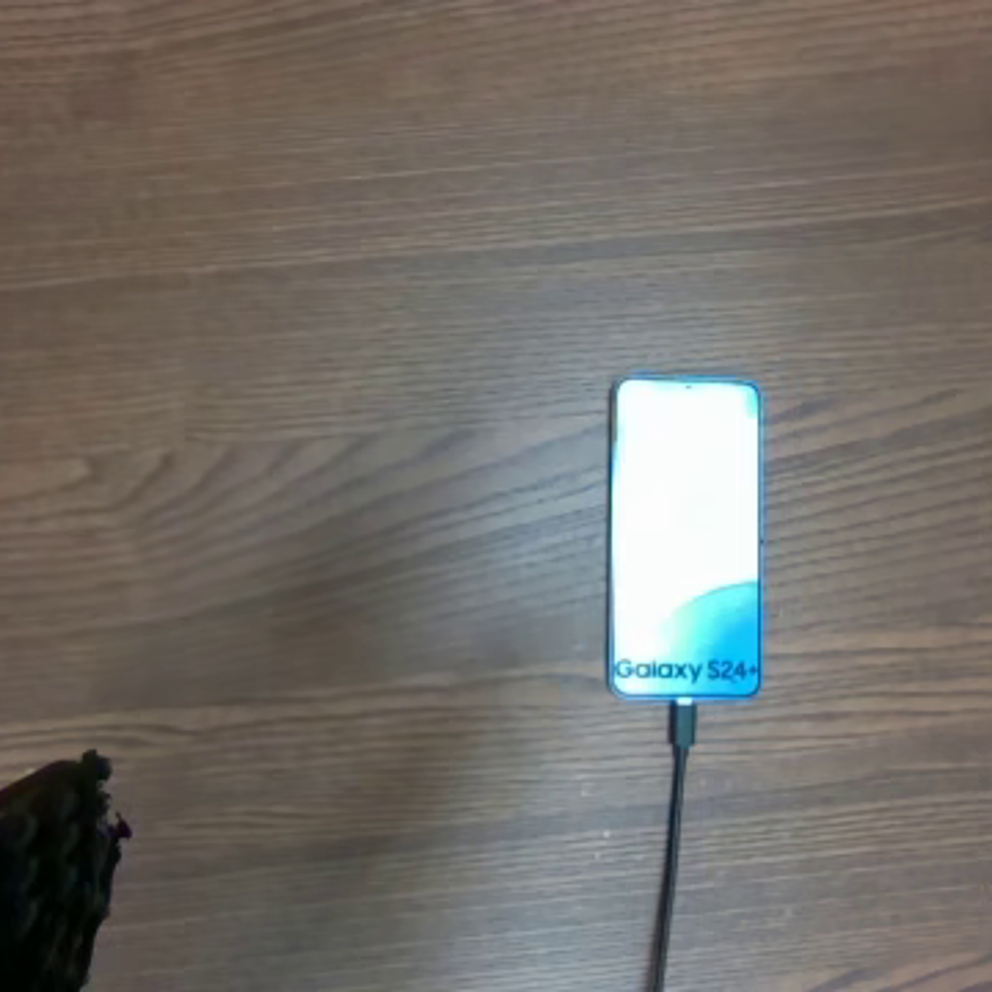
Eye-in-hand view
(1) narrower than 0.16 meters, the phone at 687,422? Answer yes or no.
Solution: Yes
